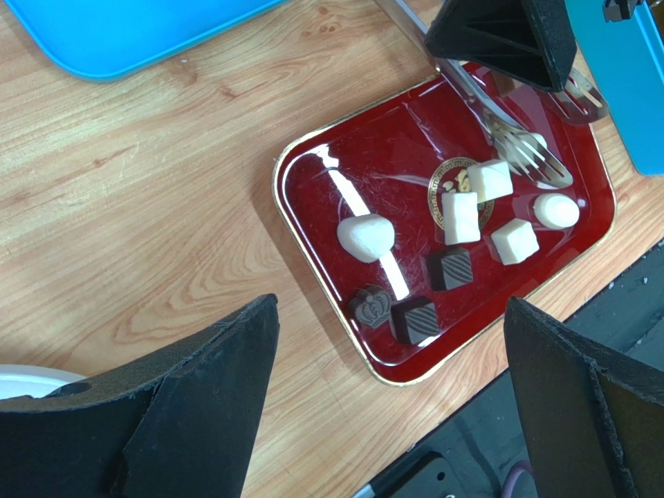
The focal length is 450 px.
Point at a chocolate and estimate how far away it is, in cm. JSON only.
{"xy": [416, 324], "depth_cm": 28.9}
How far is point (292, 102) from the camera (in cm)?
26.6
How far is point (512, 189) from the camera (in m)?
0.314
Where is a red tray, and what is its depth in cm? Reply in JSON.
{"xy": [375, 164], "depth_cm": 28.7}
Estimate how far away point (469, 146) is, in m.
0.316
